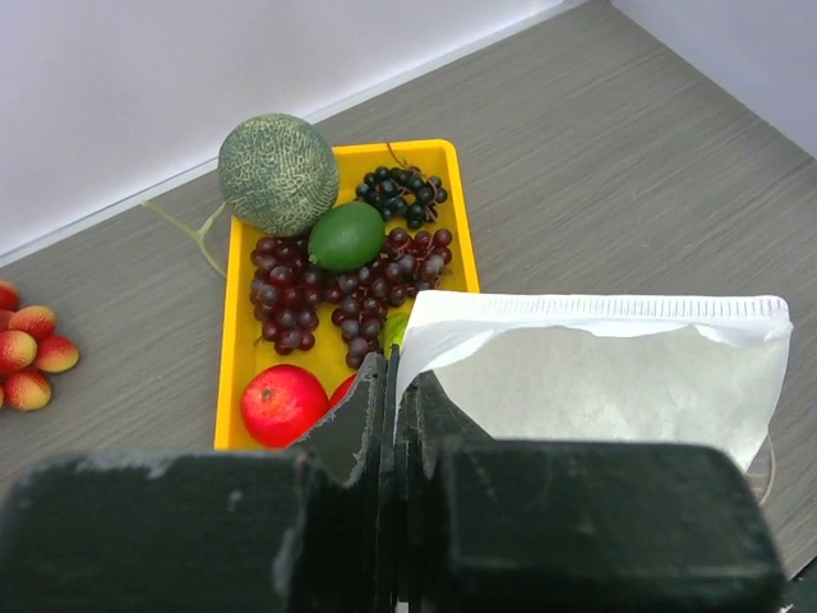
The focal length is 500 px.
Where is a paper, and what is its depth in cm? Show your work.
Pixel: (682, 369)
Edges: (405, 336), (780, 386)
Size in pixels = √((780 − 405)² + (386 − 336)²) = 378 px
Actual size ≈ 9.8 cm
Depth = focal length × actual size ÷ size in pixels = 500 × 9.8 ÷ 378 = 13.0 cm
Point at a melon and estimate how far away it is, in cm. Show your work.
Pixel: (278, 173)
Edges: (233, 130), (320, 216)
Size in pixels = √((320 − 233)² + (216 − 130)²) = 122 px
Actual size ≈ 11.3 cm
Depth = focal length × actual size ÷ size in pixels = 500 × 11.3 ÷ 122 = 46.3 cm
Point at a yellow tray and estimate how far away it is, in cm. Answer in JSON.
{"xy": [245, 358], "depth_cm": 48.5}
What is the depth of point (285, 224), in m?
0.486
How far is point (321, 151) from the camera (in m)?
0.482
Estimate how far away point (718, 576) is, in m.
0.030
